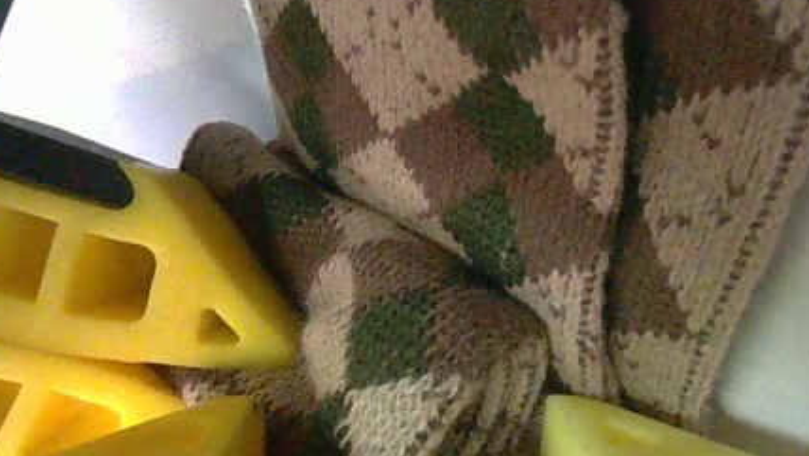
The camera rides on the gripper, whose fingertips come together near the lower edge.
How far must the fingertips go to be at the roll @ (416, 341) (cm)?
1.7 cm.
